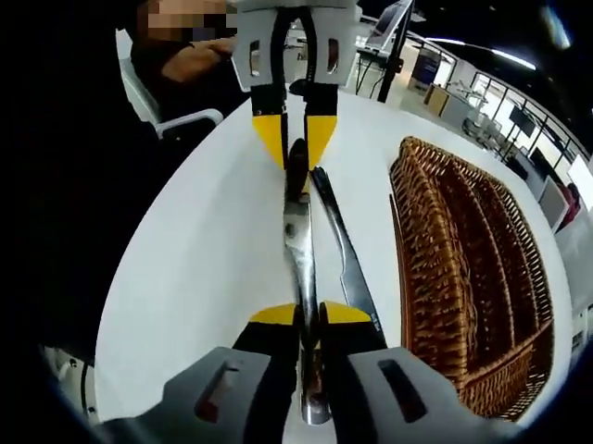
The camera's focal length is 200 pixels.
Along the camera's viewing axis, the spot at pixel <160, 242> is 13.4 cm out.
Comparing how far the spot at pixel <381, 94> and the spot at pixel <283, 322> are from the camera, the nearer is the spot at pixel <283, 322>.
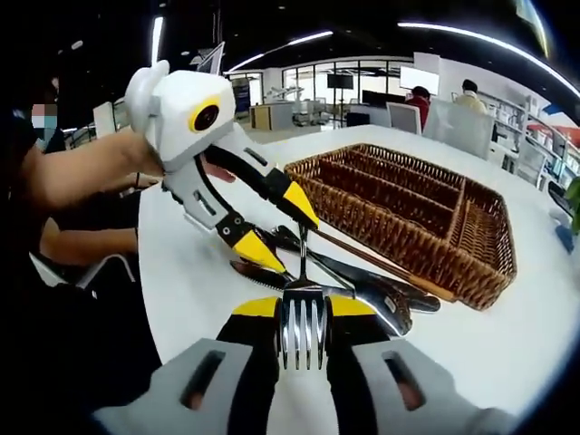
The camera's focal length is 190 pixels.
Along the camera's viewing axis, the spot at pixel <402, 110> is 153.8 cm out.
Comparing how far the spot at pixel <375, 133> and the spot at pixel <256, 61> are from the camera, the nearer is the spot at pixel <375, 133>.
